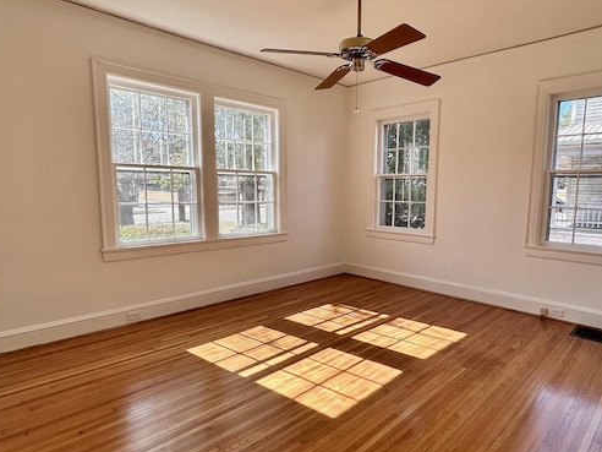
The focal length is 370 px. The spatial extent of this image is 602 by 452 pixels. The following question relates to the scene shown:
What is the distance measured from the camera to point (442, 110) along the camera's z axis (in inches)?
179

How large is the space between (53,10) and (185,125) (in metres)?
1.38

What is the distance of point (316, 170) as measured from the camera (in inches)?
213

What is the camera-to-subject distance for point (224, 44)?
13.9 feet

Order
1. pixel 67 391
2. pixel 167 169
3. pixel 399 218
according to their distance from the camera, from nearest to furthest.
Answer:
pixel 67 391 → pixel 167 169 → pixel 399 218

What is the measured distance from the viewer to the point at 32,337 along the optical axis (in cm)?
339

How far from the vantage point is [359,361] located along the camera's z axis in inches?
114

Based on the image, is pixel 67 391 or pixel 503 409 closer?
pixel 503 409

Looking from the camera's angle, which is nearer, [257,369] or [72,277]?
[257,369]

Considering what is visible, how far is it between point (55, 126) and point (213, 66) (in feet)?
5.65

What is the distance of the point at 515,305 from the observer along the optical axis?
13.1 ft

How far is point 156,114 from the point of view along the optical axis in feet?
13.1

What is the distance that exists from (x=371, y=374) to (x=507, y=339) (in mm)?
1489

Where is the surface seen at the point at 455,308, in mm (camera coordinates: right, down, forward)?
(1826, 963, 4141)

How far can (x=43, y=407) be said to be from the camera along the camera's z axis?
247 centimetres

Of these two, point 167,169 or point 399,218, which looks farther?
point 399,218

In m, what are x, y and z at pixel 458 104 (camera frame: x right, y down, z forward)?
(1.94, -1.49, 4.38)

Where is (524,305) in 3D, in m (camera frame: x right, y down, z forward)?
(2.53, 0.90, 3.91)

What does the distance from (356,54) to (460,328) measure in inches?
107

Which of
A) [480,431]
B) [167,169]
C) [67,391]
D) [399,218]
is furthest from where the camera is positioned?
[399,218]

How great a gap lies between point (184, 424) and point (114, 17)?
3.56 m

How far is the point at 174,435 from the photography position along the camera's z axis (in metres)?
2.11

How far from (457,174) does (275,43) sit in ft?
8.60
